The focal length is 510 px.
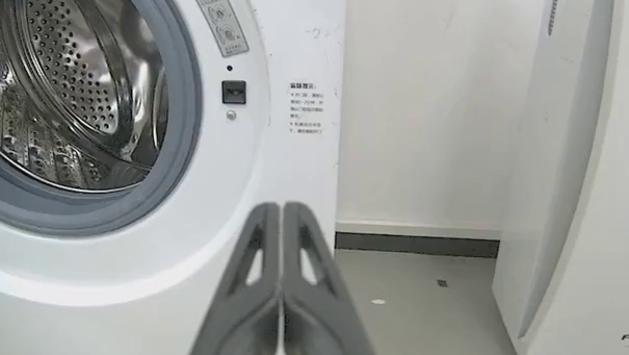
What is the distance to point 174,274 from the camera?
54.9cm

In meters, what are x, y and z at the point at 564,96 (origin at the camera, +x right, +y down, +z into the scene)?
(0.315, -0.103, 0.676)

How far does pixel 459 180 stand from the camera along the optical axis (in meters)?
1.024

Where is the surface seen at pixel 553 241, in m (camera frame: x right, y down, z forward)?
(0.329, 0.088, 0.734)

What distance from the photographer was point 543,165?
73.8 cm

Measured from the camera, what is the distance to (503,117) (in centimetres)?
96.7

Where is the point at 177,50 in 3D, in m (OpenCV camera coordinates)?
(-0.123, -0.115, 0.456)

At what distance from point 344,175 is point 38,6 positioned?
2.051 ft

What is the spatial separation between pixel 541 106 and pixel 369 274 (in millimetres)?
468

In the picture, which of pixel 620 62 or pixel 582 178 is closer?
pixel 620 62

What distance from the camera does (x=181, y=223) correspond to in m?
0.532

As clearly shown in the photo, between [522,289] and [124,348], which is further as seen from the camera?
[522,289]

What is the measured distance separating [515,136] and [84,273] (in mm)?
779

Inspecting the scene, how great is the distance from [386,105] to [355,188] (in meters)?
0.181

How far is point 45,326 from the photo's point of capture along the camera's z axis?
1.898 feet

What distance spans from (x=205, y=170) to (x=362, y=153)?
21.81 inches

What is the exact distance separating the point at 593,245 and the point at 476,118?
0.358 meters

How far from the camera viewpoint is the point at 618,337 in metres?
0.746

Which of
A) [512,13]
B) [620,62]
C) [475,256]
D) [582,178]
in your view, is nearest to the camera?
[620,62]

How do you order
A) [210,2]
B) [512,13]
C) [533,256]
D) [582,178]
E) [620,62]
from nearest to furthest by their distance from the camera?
[210,2], [620,62], [582,178], [533,256], [512,13]

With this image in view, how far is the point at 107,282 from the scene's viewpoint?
0.566 meters

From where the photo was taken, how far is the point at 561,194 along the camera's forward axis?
0.703 meters

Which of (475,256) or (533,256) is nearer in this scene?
(533,256)
